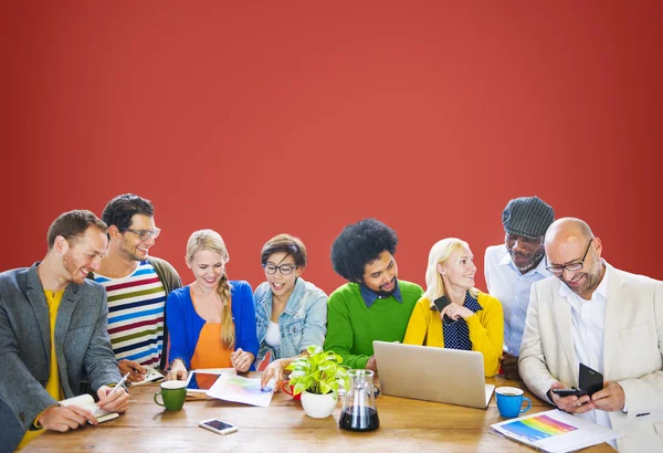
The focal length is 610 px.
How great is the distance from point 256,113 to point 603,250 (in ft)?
8.49

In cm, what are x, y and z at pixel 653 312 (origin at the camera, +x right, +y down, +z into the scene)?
(129, 34, 246)

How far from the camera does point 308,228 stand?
4301mm

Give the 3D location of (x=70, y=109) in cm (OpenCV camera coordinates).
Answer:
(-180, -80, 423)

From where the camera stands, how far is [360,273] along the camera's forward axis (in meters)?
3.18

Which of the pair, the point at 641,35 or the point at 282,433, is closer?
the point at 282,433

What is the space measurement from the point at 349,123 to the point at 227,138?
34.2 inches

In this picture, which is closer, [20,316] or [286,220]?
[20,316]

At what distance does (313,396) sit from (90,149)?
287cm

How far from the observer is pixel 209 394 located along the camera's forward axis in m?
2.33

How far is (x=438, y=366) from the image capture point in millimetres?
2246

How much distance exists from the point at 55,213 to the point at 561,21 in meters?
3.72

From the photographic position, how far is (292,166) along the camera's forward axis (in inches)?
170

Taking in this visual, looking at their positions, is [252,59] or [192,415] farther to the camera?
[252,59]

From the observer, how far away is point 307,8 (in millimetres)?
4250

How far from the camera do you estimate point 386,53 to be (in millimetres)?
4285

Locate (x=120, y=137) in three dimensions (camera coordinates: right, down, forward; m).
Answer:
(-1.46, -0.62, 4.26)

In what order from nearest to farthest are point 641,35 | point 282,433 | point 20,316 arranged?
1. point 282,433
2. point 20,316
3. point 641,35

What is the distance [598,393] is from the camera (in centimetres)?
224

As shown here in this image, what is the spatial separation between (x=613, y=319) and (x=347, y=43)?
2658 mm

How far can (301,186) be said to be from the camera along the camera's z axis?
4.31 metres

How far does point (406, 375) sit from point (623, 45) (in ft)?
10.1

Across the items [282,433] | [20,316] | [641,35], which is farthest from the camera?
[641,35]
